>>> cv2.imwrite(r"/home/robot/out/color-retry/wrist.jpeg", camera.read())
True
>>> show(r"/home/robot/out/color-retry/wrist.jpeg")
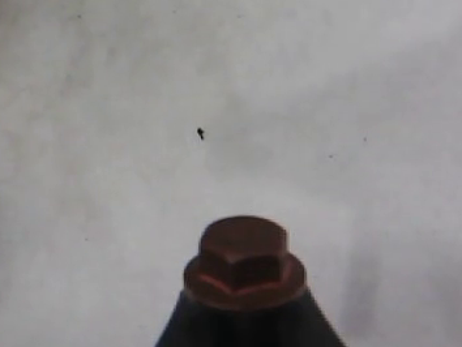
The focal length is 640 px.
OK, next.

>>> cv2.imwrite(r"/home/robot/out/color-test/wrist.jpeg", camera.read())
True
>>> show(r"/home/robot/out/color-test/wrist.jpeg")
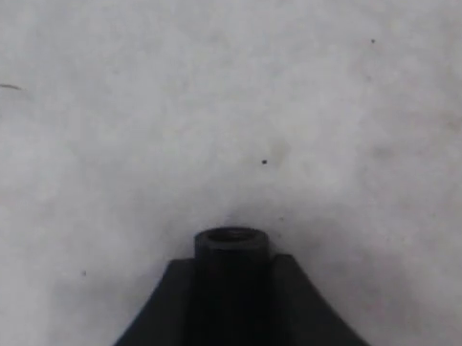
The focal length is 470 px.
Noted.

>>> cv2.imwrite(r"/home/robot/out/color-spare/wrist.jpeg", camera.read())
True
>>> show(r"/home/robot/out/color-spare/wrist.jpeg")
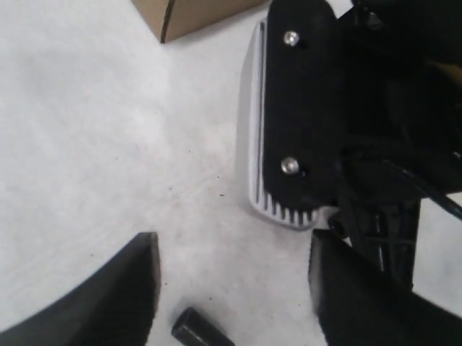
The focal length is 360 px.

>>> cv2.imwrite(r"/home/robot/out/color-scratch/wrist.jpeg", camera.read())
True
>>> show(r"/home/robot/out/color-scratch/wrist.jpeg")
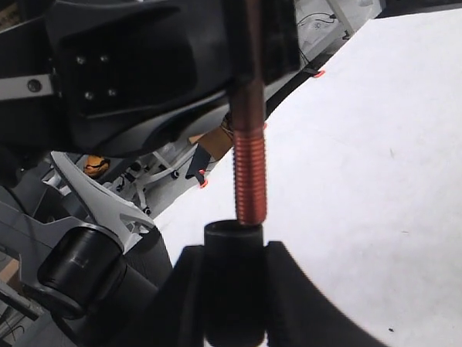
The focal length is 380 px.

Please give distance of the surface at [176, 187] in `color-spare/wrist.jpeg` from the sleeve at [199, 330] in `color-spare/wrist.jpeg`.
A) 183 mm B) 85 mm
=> B
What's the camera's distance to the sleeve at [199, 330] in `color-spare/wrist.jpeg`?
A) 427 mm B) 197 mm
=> B
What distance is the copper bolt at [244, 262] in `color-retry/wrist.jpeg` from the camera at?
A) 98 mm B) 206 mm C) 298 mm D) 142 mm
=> A
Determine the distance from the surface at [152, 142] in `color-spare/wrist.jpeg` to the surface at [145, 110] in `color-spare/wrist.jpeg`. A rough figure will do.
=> 23 mm
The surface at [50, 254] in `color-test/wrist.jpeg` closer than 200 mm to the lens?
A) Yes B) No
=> A
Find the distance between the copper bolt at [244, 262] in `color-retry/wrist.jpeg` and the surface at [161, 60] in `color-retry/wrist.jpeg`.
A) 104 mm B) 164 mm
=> A
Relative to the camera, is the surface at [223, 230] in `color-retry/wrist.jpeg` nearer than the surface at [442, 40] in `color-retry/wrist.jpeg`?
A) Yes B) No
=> A
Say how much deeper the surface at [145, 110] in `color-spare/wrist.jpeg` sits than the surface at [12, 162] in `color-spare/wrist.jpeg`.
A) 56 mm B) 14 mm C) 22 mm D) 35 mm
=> D
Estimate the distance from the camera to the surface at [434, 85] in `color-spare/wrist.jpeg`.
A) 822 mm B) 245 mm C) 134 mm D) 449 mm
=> C
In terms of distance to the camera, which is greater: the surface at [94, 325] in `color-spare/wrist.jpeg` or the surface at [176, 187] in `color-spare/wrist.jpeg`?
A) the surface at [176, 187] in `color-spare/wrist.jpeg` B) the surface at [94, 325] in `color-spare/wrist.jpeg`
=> A
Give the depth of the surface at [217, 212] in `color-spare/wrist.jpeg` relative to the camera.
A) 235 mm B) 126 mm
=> A
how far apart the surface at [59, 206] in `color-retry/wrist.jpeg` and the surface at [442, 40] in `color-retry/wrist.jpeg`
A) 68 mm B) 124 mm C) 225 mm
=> B
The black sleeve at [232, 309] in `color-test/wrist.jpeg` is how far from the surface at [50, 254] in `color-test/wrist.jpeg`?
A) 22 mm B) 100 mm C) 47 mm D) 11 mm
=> C
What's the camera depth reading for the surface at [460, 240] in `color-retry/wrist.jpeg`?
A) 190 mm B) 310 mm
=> A
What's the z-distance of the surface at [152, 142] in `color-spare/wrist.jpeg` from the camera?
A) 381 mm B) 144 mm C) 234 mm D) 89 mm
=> C
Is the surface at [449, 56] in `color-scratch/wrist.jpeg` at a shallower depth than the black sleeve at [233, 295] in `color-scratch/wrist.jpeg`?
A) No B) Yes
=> A
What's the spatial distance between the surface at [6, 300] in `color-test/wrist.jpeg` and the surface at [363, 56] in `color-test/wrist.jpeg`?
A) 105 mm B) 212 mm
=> A
